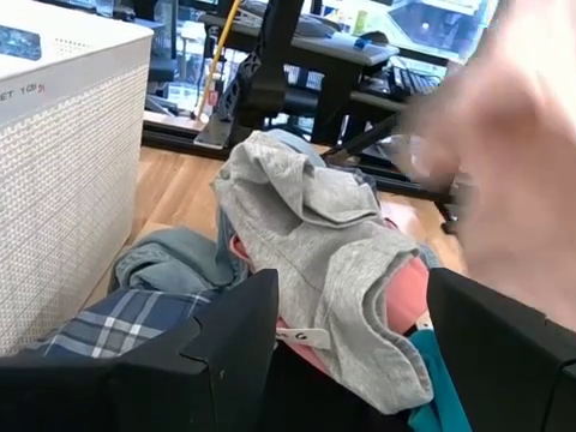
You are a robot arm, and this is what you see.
- What's the camera depth reading for the spot at (357, 403) in millimetres? Just the number.
= 220
- Give the depth of the spot at (381, 243) relative to the camera. Use millimetres. Just the number.
= 258
- At what distance from the camera does the spot at (257, 364) appear in millimetres? Just the number.
= 84
- Is it the spot at (307, 47) or the spot at (306, 334) that's farther from the camera?
= spot at (307, 47)
- Quick check: how far is the spot at (484, 400) from the spot at (357, 403) in millimetres? Just the number.
= 166
- Which is nearer to us in this shot, the spot at (484, 400) or the spot at (329, 30)?
= spot at (484, 400)
